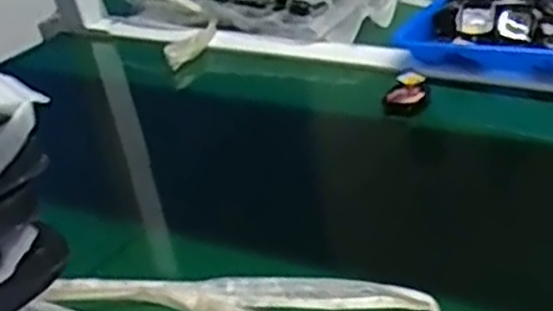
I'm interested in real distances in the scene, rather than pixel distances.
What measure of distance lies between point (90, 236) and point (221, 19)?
0.356m

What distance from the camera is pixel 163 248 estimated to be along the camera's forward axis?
116.8 centimetres

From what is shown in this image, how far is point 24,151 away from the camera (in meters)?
0.371

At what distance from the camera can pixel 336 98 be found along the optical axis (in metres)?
1.591

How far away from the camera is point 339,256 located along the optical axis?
1.650 meters

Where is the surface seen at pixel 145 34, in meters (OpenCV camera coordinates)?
(-0.152, -0.144, 0.994)

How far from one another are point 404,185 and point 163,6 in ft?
2.587

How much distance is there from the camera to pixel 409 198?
5.326 ft

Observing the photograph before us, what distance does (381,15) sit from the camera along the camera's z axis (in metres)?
0.882

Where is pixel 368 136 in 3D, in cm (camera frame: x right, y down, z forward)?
(18.3, -3.9, 157.6)

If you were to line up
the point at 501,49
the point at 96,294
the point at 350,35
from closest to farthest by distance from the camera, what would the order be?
1. the point at 96,294
2. the point at 501,49
3. the point at 350,35

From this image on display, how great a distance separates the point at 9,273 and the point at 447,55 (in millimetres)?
493

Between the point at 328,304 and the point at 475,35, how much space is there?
1.195ft

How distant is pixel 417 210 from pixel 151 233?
2.260 feet

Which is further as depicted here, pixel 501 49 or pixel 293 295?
pixel 501 49

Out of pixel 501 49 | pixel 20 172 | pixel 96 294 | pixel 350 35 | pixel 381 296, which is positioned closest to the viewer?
pixel 20 172

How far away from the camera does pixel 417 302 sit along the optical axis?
0.479 m

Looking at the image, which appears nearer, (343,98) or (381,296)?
(381,296)

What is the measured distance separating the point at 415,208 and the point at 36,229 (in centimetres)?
132.7

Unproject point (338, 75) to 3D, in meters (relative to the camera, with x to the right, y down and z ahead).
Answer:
(0.068, -0.088, 0.870)

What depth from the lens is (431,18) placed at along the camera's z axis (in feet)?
2.634

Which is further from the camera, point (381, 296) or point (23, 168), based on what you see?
point (381, 296)

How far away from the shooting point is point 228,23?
92.6 cm
